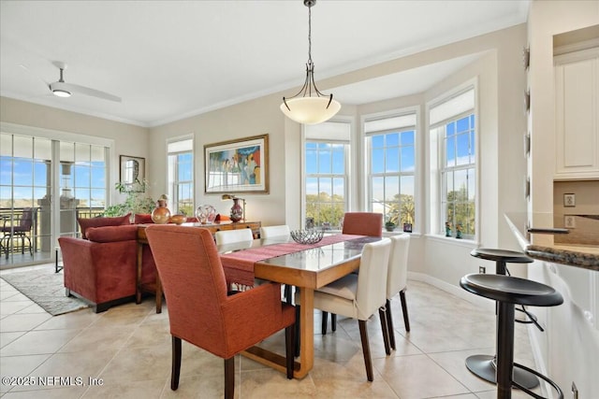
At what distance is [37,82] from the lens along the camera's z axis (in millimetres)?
4355

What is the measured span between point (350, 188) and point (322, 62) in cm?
186

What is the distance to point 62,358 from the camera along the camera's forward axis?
2.11 meters

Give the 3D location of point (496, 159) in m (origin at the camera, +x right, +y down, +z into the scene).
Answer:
(1.98, -0.41, 2.95)

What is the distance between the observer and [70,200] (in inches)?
221

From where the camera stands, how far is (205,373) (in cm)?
193

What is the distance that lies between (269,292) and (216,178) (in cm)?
410

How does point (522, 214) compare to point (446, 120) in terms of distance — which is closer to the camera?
point (522, 214)

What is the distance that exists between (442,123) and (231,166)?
11.2ft

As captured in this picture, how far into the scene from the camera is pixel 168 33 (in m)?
3.09

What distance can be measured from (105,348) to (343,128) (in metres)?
3.95

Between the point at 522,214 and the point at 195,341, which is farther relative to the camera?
the point at 522,214

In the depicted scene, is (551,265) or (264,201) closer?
(551,265)

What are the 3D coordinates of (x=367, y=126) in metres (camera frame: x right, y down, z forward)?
(1.06, -1.14, 4.57)

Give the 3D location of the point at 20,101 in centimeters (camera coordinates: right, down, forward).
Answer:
(-470, -165, 493)

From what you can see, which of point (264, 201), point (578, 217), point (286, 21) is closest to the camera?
point (578, 217)

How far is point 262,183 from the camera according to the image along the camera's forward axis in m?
4.78

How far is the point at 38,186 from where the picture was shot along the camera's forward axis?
5254mm

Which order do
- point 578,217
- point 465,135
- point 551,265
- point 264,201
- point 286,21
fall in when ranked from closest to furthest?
point 551,265, point 578,217, point 286,21, point 465,135, point 264,201

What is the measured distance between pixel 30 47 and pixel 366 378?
4.77m

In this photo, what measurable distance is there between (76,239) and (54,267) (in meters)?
2.49

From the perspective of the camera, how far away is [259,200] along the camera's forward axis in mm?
4836

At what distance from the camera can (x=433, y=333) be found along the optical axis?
2.49m
